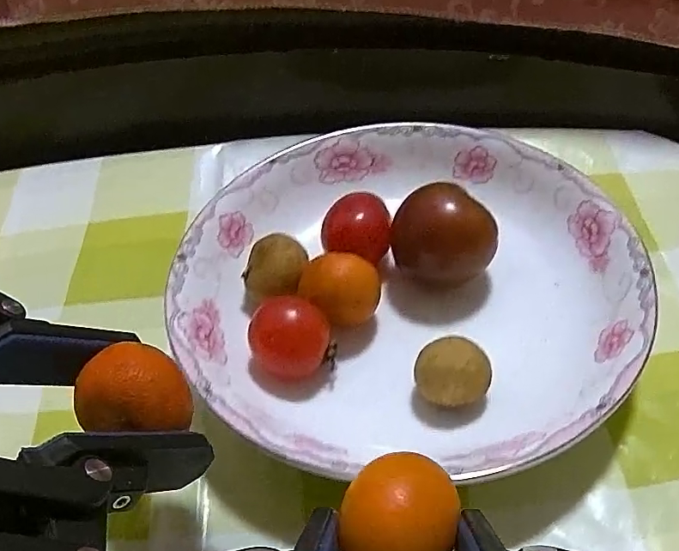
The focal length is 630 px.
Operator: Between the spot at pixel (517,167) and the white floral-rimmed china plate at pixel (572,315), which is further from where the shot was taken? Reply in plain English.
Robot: The spot at pixel (517,167), I'd say.
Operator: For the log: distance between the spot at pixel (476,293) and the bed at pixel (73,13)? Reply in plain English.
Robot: I can't see the bed here.
